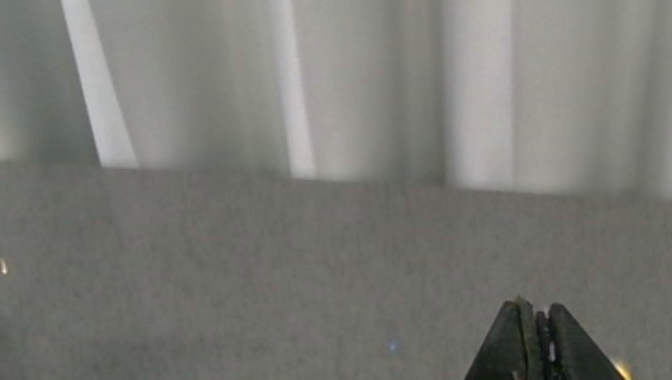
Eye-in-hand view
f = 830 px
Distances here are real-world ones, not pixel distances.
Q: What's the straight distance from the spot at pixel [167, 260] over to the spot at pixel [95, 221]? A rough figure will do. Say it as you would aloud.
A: Nine centimetres.
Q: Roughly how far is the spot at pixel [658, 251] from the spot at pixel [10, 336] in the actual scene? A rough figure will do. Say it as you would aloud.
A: Forty-five centimetres.
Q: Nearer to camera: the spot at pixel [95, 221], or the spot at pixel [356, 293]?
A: The spot at pixel [356, 293].
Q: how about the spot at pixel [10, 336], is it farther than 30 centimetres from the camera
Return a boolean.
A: True
